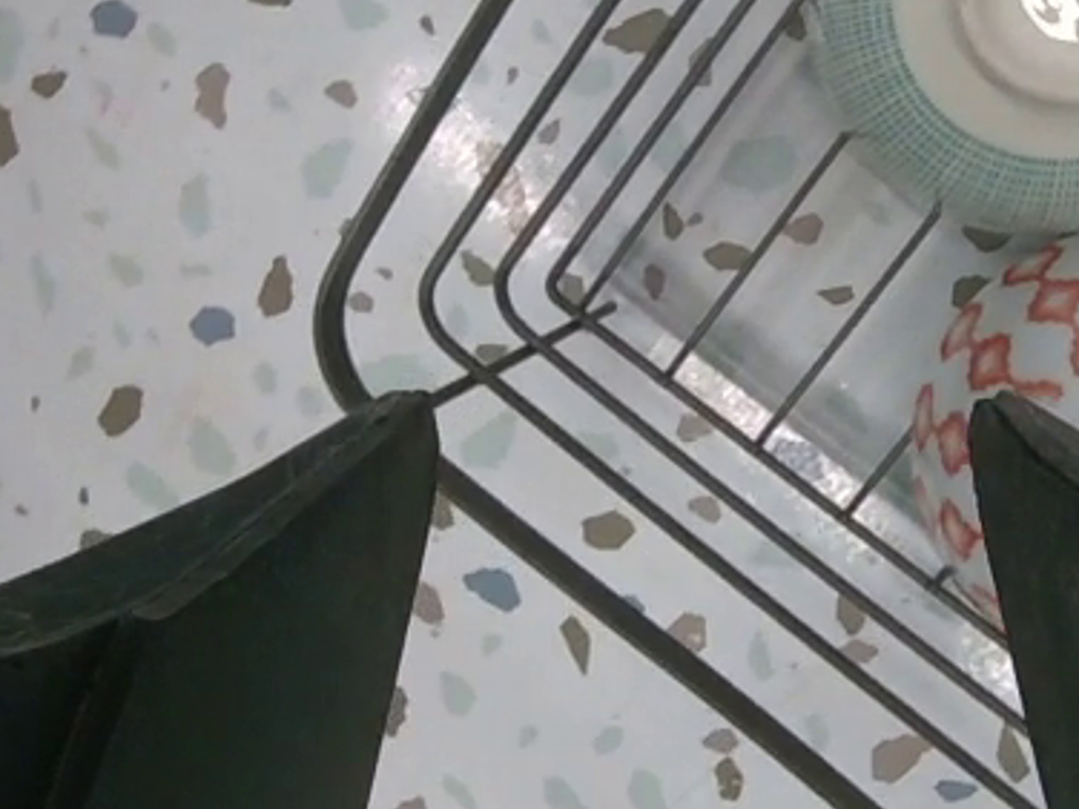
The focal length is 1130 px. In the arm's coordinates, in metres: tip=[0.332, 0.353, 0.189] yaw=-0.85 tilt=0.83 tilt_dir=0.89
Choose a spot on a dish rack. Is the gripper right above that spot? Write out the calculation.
Dish rack: at (715, 302)
Spot straight below the gripper: (817, 299)
Gap right in the picture ≈ -0.028 m
Gap up in the picture ≈ -0.002 m
Picture right, in the arm's axes = (cos(yaw), sin(yaw)) = (cos(-0.85), sin(-0.85)) = (0.660, -0.751)
Picture up, in the arm's axes = (-sin(yaw), cos(yaw)) = (0.751, 0.660)
Move = gap right · picture right + gap up · picture up = -0.028 · (0.660, -0.751) + (-0.002) · (0.751, 0.660) = (-0.020, 0.020) m
Goal = tip + move = (0.332, 0.353) + (-0.020, 0.020) = (0.312, 0.373) m
Distance to move = √((-0.020)² + 0.020²) = 0.028 m
Lined up (within 0.02 m)? 0.028 ≥ 0.02, so no
